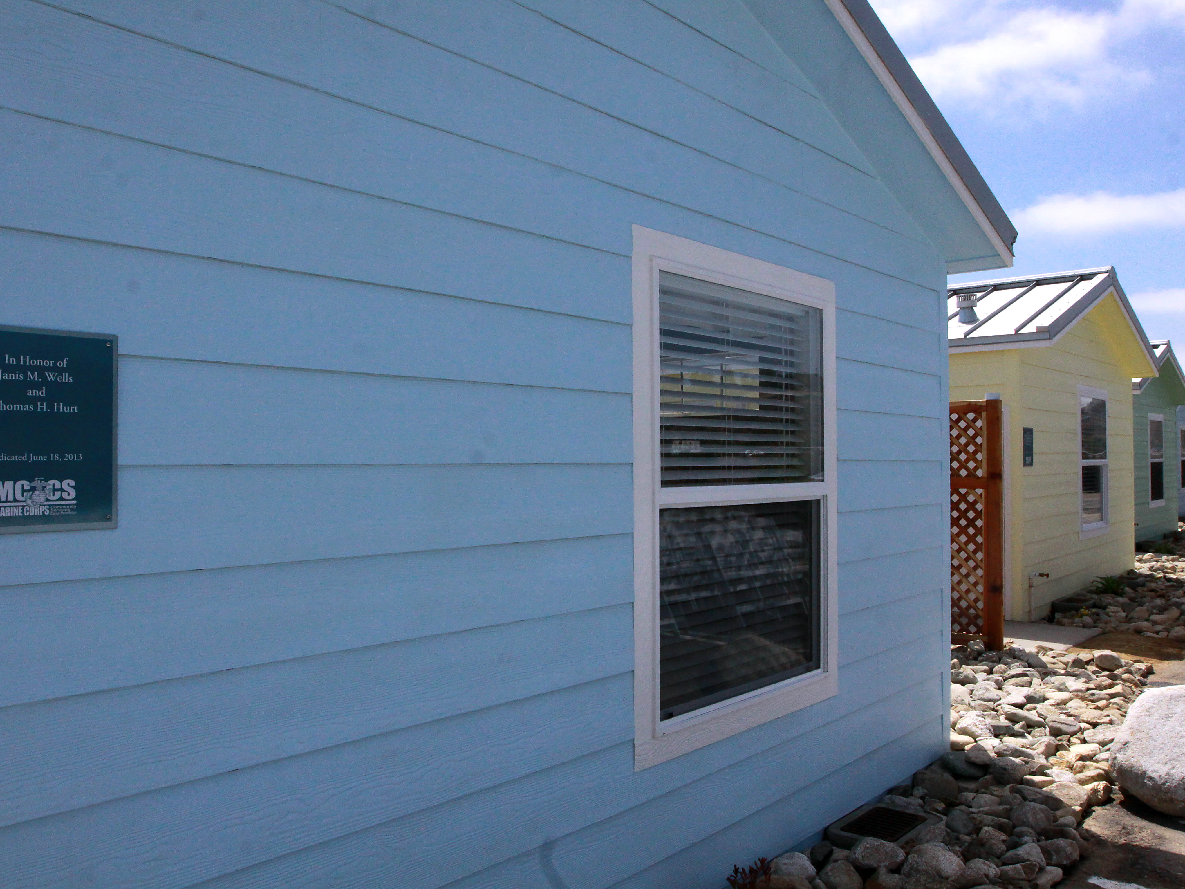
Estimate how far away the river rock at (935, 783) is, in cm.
440.2
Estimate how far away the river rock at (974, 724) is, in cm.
535.5
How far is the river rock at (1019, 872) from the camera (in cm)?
351.6
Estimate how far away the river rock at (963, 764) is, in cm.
472.7
